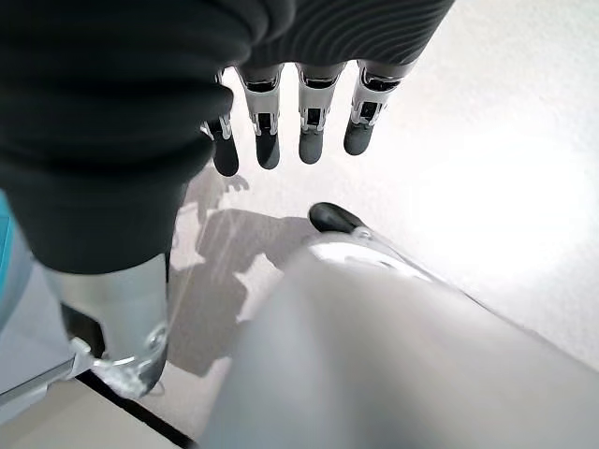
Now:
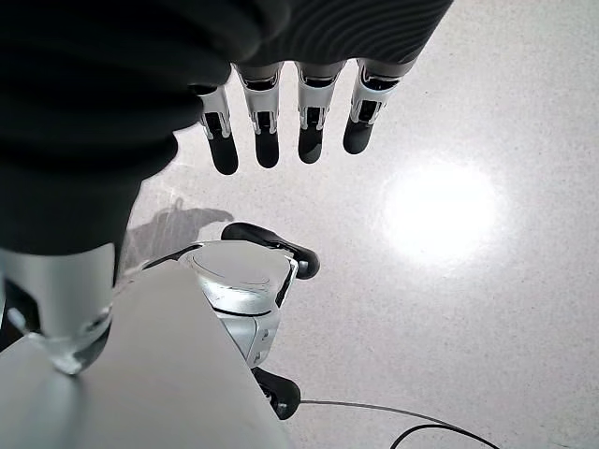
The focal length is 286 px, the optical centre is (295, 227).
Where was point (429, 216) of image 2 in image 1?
[514, 219]
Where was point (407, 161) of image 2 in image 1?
[502, 161]
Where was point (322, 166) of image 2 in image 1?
[411, 157]
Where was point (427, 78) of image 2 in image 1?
[540, 76]
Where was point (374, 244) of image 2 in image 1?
[452, 239]
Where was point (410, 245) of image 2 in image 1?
[489, 245]
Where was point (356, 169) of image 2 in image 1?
[446, 163]
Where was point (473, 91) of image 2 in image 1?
[588, 96]
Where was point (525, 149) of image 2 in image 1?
out of view
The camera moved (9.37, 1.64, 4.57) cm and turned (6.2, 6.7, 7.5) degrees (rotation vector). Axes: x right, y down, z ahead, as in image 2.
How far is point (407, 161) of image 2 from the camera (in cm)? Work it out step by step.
In image 1: (502, 161)
Lens distortion: small
Corrected for the turn = (502, 161) rotated by (-6.2, -6.7, -7.5) degrees = (444, 174)
Shift in x = 444 - 407 = 37 px
Pixels from centre = 444 - 295 = 149 px
Depth = (focal length × move right - pixels from centre × move ahead) / shift = (286 × 9.37 - 149 × 4.57) / 37 = (2679.82 - 680.93) / 37 = 1998.89 / 37 = 54.0 cm
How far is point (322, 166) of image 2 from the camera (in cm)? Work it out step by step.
In image 1: (411, 157)
Lens distortion: small
Corrected for the turn = (411, 157) rotated by (-6.2, -6.7, -7.5) degrees = (364, 180)
Shift in x = 364 - 322 = 42 px
Pixels from centre = 364 - 295 = 69 px
Depth = (focal length × move right - pixels from centre × move ahead) / shift = (286 × 9.37 - 69 × 4.57) / 42 = (2679.82 - 315.33) / 42 = 2364.49 / 42 = 56.3 cm
